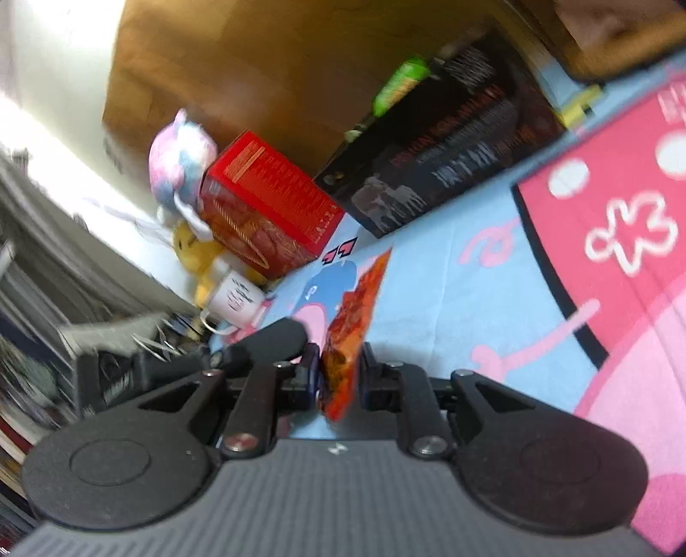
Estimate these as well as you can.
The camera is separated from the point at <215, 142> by 512 mm.
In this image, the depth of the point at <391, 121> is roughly 203 mm.
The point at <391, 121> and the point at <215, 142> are 421 mm apart.
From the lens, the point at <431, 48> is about 279 mm away.
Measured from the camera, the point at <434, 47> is 277 mm away.
